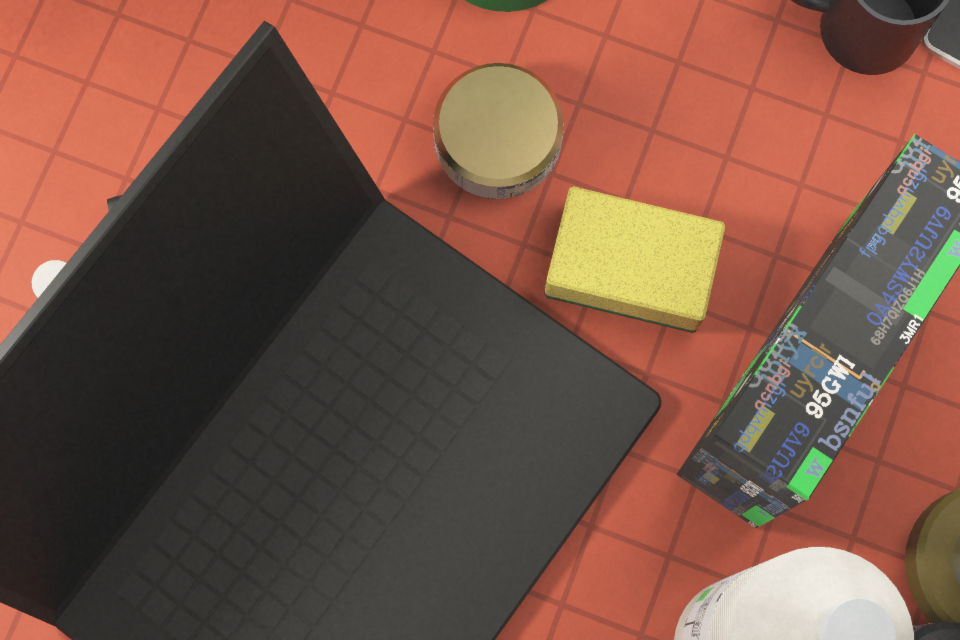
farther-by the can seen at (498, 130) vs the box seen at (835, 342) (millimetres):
167
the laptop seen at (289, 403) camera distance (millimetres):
1019
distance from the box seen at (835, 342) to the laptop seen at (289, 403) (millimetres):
350
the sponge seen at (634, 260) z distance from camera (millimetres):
1013
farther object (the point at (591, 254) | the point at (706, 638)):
point at (591, 254)
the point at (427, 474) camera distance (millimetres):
1010
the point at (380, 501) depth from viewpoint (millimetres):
1006
